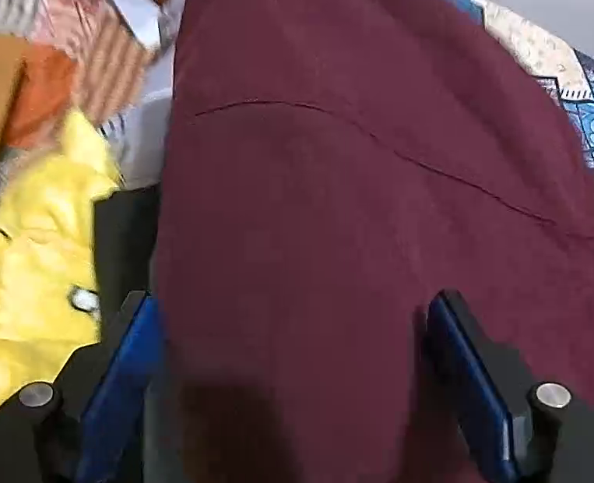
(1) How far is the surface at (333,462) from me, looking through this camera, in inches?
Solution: 3.8 inches
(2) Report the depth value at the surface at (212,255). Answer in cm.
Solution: 11.6 centimeters
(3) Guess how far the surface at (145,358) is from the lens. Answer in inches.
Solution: 4.0 inches
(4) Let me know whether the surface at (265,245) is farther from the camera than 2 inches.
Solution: yes
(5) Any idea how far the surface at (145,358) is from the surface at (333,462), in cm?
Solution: 4.7 centimeters
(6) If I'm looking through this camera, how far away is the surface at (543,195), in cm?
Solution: 17.4 centimeters
